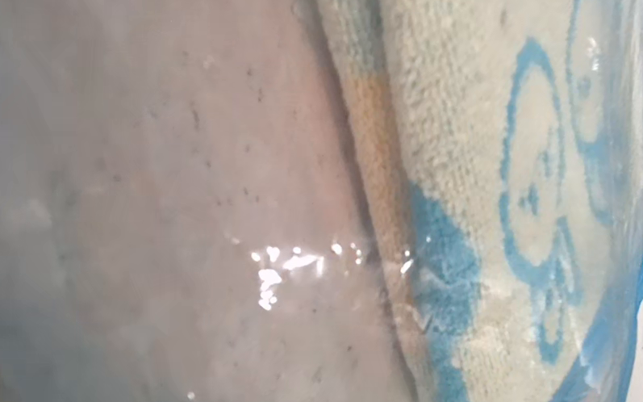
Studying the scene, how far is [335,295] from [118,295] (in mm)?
43

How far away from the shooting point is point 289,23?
0.103 metres

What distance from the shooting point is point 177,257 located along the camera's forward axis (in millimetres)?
89

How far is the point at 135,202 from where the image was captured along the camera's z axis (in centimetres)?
8.5

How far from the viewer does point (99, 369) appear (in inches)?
3.14

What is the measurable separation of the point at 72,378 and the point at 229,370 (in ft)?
0.086

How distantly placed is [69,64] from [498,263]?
0.319ft

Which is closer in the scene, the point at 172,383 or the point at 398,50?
the point at 172,383

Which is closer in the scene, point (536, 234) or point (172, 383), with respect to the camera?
point (172, 383)

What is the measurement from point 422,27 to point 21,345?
3.26 inches

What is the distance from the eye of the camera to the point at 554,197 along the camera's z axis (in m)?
0.153

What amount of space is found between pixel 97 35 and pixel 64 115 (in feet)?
0.037

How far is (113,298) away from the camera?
0.082 m

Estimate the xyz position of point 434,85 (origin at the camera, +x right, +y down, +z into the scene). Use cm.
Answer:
(2.3, -2.0, 11.2)

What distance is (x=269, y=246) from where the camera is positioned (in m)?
0.101

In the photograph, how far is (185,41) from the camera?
0.299ft

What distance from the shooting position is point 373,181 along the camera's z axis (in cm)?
11.5

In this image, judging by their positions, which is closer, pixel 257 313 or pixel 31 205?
pixel 31 205

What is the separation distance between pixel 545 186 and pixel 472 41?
0.051 m

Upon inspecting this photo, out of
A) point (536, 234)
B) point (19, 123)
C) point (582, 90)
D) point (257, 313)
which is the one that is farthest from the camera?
point (582, 90)

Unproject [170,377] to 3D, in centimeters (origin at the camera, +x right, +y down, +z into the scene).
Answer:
(-2.4, 2.7, 8.7)

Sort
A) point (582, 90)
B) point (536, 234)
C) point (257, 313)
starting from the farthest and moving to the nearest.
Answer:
point (582, 90) → point (536, 234) → point (257, 313)

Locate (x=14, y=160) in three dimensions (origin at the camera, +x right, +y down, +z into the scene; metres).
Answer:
(-0.038, -0.004, 0.074)
